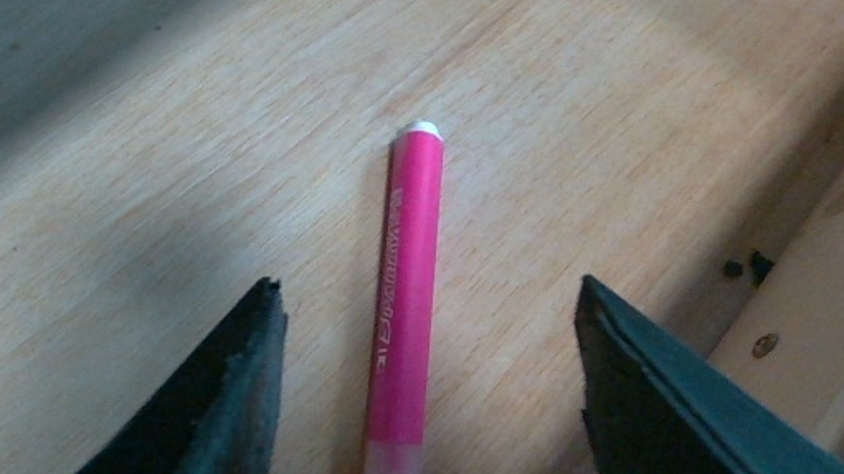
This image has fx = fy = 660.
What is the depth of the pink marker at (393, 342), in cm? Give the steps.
True size ~ 1.6 cm
Edge pixels: (374, 341), (430, 344)
Apparent size = sqrt((430 - 374)**2 + (344 - 341)**2) = 56 px
Depth = focal length * true size / apparent size = 660 * 1.6 / 56 = 18.9 cm
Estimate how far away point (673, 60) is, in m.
0.244
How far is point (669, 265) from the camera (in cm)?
21.3
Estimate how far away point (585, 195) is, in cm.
22.1
